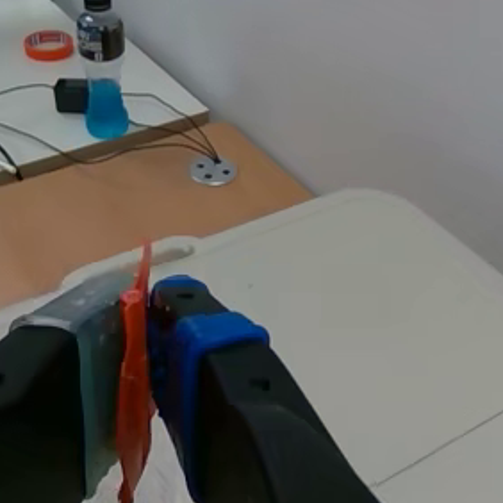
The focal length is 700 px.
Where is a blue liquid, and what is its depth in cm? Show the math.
Pixel: (107, 122)
Edge pixels: (107, 81), (107, 138)
Size in pixels = 138 − 81 = 57 px
Real size ≈ 9.0 cm
Depth = focal length × real size / size in pixels = 700 × 9.0 / 57 = 110.5 cm
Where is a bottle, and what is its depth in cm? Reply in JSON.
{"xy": [100, 27], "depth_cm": 99.7}
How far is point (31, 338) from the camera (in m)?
0.100
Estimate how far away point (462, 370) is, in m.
0.547
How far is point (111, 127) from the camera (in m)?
1.130
